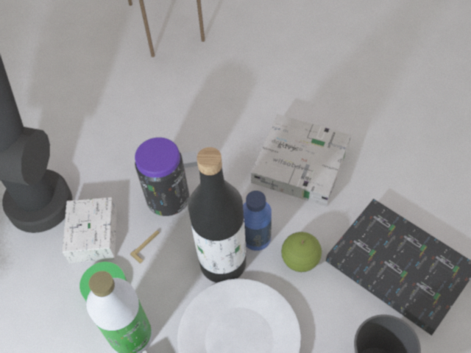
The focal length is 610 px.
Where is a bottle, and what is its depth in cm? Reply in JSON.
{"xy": [217, 220], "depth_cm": 80.9}
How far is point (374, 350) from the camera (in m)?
0.90
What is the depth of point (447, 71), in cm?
119.5
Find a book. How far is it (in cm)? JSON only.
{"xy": [402, 265], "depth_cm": 95.0}
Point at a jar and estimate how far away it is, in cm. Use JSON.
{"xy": [162, 176], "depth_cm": 93.8}
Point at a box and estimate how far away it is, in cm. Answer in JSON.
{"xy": [90, 230], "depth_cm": 98.6}
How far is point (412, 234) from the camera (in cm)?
97.9
